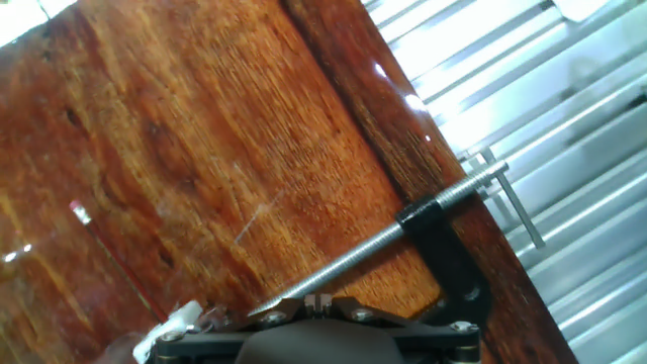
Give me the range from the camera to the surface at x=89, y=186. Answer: Approximately 40.5 centimeters.
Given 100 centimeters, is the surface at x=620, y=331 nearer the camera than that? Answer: Yes.
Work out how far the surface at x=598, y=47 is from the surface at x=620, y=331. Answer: Approximately 26.8 centimeters.
